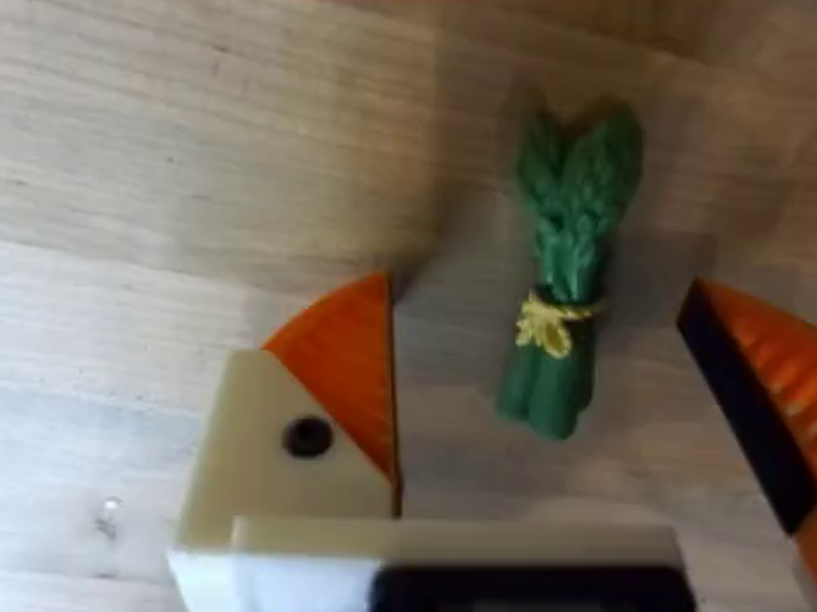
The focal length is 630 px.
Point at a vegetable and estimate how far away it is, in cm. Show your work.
Location: (564, 266)
Opposite edges: (556, 438), (582, 122)
Size in the image = sqrt((582 - 556)**2 + (438 - 122)**2) = 317 px
Actual size ~ 9.7 cm
Distance = focal length * actual size / size in the image = 630 * 9.7 / 317 = 19.3 cm
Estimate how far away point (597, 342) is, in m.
0.214
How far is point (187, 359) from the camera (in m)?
0.208
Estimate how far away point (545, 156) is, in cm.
17.3
